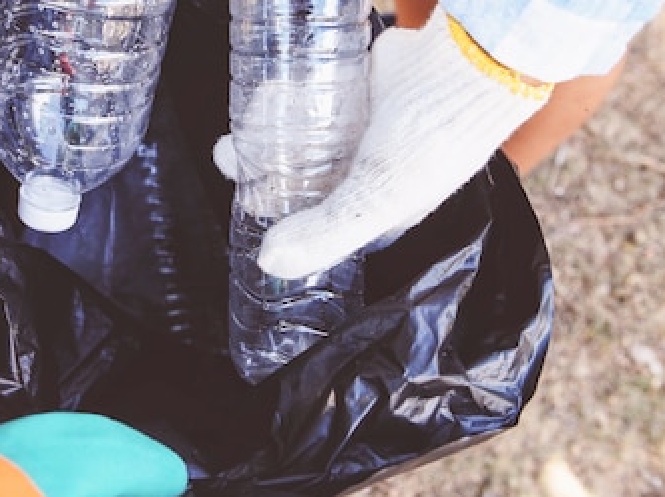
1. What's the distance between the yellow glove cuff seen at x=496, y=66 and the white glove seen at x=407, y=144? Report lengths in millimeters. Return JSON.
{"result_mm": 52}
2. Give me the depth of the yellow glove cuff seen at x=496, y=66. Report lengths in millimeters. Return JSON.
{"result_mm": 592}
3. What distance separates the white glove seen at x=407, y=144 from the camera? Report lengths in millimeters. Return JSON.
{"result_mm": 613}
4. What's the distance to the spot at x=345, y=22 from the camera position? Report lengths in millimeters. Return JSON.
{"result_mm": 750}
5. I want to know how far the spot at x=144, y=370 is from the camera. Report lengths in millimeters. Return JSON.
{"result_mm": 740}
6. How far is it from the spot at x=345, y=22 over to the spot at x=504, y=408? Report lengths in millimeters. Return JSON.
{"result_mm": 230}
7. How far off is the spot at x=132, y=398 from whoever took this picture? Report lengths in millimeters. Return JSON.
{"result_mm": 710}
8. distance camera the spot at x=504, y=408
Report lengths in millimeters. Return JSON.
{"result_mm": 621}
